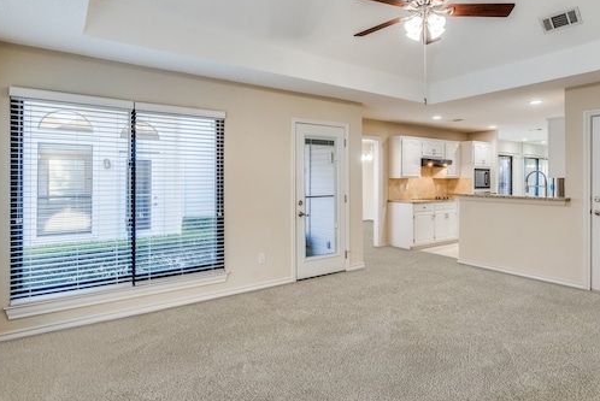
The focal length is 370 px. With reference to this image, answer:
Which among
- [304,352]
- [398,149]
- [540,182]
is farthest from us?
[540,182]

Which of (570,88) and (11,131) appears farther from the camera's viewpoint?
(570,88)

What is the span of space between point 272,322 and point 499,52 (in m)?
3.89

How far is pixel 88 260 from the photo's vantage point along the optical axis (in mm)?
3603

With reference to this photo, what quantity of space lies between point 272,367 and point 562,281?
3.83 metres

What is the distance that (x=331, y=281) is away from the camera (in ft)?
15.7

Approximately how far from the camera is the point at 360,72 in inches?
178

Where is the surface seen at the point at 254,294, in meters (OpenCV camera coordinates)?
(-0.50, 1.07, 4.35)

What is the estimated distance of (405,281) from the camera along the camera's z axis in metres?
4.71

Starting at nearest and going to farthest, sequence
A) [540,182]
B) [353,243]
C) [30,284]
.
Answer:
[30,284], [353,243], [540,182]

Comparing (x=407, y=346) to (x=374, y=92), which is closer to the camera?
(x=407, y=346)

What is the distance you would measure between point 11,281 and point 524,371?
4.03 m

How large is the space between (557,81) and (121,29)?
444 centimetres

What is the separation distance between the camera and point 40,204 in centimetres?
338

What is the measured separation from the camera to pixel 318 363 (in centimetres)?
270

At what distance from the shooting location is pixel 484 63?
437cm

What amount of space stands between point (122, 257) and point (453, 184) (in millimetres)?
7034

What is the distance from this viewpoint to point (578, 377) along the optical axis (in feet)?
7.68

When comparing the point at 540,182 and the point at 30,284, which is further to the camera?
the point at 540,182

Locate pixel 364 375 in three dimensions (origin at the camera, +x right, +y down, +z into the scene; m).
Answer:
(0.44, 1.16, 2.50)

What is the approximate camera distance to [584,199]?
4125 mm

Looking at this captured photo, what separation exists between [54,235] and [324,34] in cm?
317

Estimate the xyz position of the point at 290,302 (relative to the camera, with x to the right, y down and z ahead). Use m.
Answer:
(-0.08, 1.09, 4.03)
